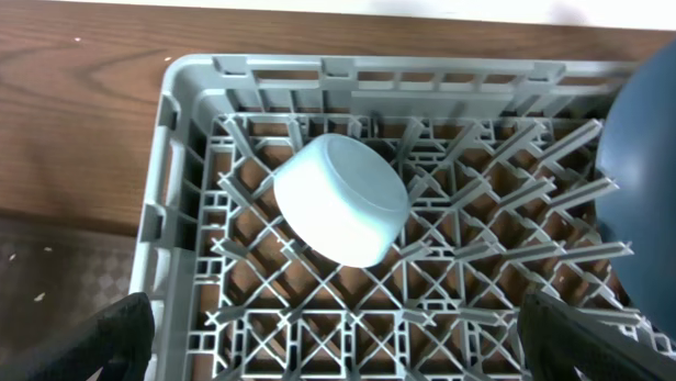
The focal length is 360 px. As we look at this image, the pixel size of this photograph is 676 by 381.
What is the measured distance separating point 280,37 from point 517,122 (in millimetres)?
293

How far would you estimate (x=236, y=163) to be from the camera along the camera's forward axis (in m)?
0.37

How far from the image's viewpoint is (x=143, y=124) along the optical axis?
39.9cm

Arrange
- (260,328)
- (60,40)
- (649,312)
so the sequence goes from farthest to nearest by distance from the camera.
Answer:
(60,40) > (260,328) > (649,312)

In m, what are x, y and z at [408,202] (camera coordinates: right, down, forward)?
(0.059, 0.010, 0.296)

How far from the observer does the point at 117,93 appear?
409 millimetres

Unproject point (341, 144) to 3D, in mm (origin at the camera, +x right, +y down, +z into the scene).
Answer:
(3, -37, 289)

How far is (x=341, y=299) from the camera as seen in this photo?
341 millimetres

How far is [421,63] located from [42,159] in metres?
0.41

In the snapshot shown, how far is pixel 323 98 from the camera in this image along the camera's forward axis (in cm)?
36.5

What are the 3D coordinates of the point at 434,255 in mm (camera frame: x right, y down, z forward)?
(94, 63, 349)

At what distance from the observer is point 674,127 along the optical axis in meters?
0.27

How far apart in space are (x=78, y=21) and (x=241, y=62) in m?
0.28

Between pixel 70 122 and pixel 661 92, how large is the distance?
1.822ft

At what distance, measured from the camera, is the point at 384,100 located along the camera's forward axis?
0.36 meters

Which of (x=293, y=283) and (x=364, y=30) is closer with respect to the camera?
(x=293, y=283)

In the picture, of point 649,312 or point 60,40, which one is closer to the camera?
point 649,312

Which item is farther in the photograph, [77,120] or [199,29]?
[199,29]

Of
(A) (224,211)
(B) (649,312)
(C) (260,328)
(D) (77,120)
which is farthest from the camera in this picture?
(D) (77,120)

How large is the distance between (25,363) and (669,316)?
0.35m

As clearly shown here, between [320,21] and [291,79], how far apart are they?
5.67 inches

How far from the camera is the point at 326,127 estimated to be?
15.00 inches

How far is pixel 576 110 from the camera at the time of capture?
0.38 meters
